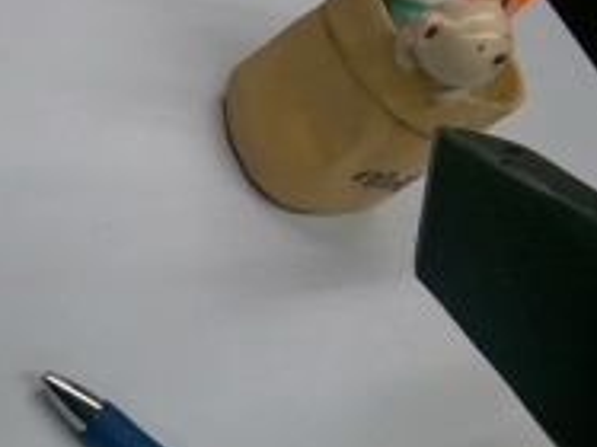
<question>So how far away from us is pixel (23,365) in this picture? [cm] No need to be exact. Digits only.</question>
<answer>17</answer>
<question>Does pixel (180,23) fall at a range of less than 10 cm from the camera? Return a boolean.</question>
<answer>False</answer>
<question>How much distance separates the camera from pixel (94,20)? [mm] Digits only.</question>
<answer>252</answer>
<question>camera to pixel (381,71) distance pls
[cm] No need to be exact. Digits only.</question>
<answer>23</answer>
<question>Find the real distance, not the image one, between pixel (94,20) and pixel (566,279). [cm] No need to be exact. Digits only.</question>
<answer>21</answer>
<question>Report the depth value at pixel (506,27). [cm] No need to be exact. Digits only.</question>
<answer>21</answer>
